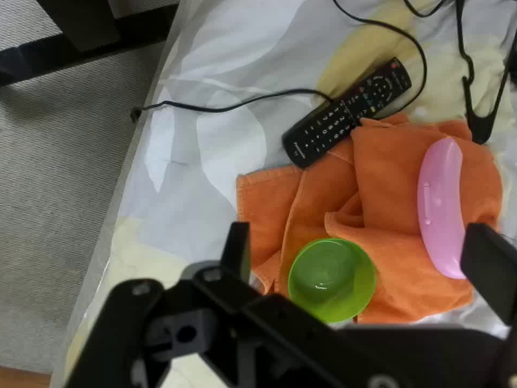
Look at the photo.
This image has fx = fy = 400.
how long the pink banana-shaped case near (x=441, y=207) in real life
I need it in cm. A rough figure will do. 18 centimetres
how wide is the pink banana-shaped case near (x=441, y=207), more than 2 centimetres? yes
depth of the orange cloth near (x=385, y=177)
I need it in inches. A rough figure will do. 21 inches
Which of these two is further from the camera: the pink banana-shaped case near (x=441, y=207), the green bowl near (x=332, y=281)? the green bowl
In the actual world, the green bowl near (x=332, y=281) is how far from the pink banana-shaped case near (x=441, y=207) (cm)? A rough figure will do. 19 centimetres
